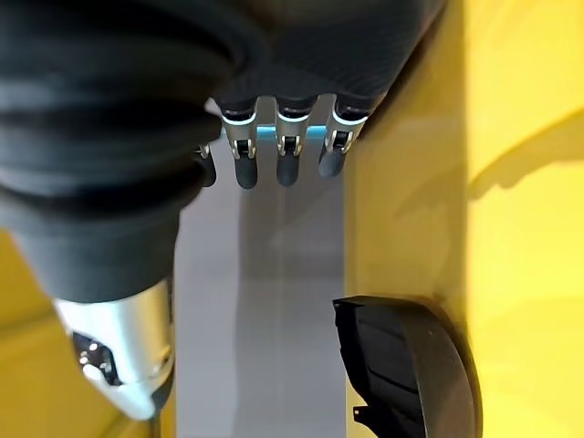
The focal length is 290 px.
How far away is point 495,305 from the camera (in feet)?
0.670

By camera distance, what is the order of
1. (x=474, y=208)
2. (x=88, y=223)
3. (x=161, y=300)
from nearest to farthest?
(x=88, y=223)
(x=161, y=300)
(x=474, y=208)

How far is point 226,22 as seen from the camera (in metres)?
0.057

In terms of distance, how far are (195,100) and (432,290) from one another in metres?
0.286

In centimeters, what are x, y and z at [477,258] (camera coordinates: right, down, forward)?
(15.2, 2.0, 22.0)

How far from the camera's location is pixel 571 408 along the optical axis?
0.153 metres

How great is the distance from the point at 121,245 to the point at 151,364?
0.057 metres

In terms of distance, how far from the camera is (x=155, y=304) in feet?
0.307

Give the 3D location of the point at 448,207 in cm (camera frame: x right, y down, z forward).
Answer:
(15.0, -2.2, 25.6)

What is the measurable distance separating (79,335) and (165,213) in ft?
0.185

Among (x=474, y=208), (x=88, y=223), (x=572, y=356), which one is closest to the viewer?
(x=88, y=223)

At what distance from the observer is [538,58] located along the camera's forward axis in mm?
167

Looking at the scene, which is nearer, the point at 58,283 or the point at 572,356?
the point at 58,283

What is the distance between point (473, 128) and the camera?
0.224 m

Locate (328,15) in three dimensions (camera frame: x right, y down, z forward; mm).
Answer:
(11, -49, 65)

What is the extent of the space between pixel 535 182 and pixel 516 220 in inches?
1.04

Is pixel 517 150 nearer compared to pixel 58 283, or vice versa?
pixel 58 283

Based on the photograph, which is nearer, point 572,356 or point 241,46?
point 241,46

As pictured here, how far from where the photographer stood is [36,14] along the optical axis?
4.4 cm

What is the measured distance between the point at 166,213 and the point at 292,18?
2.08 inches

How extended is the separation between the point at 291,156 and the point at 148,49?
5.84 inches

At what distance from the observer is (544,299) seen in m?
0.169

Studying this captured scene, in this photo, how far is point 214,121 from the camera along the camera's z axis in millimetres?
71
